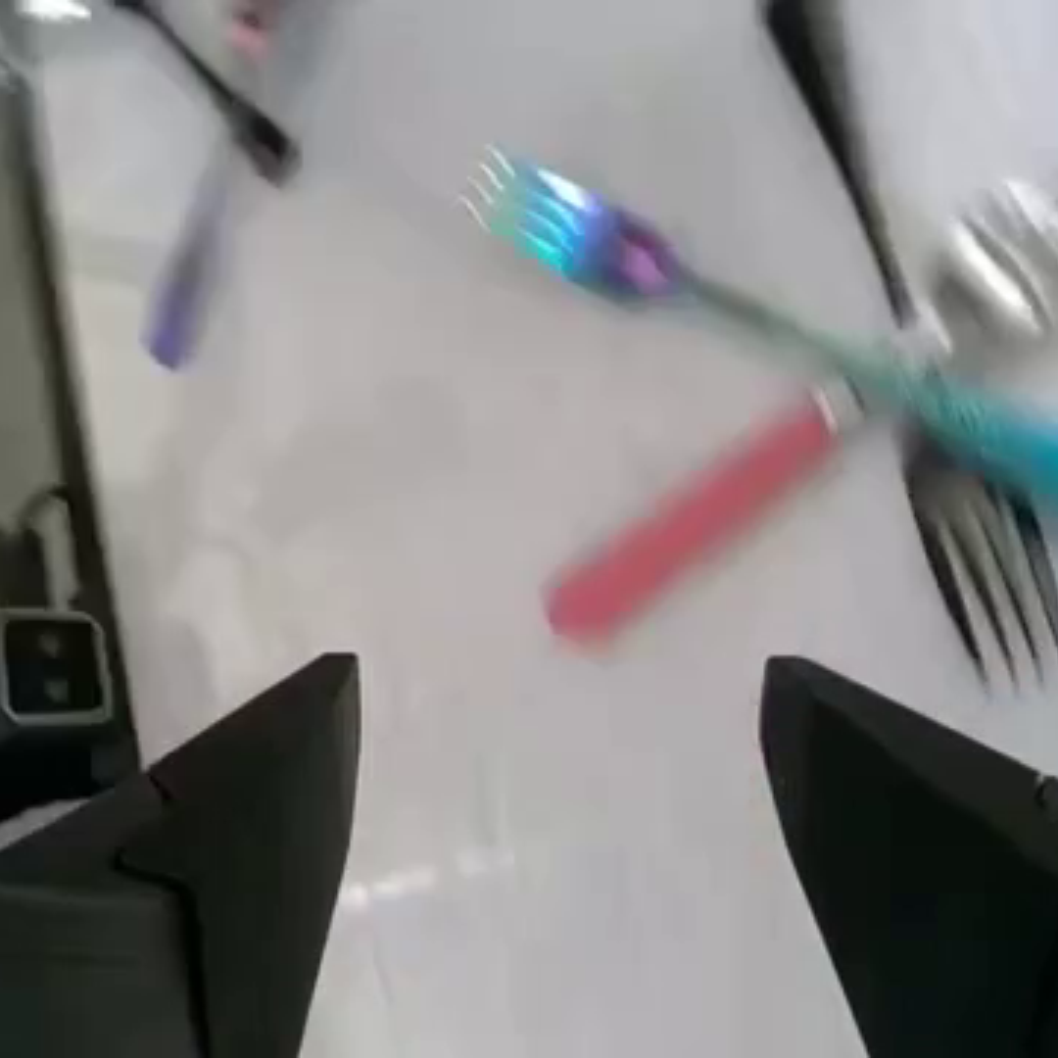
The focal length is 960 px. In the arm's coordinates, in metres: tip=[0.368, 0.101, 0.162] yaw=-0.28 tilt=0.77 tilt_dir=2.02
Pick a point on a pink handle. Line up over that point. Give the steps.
Pink handle: at (712, 509)
Where the gripper would land: (868, 709)
Error right in the picture ≈ -0.034 m
Error up in the picture ≈ 0.054 m
Picture right, in the arm's axes = (cos(yaw), sin(yaw)) = (cos(-0.28), sin(-0.28)) = (0.961, -0.276)
Picture up, in the arm's axes = (-sin(yaw), cos(yaw)) = (0.276, 0.961)
Move = error right × picture right + error up × picture up = -0.034 × (0.961, -0.276) + 0.054 × (0.276, 0.961) = (-0.018, 0.061) m
New position = tip + move = (0.368, 0.101) + (-0.018, 0.061) = (0.350, 0.162) m
Distance to move = √((-0.018)² + 0.061²) = 0.064 m
Lined up already (within 0.02 m)? 0.064 ≥ 0.02, so no
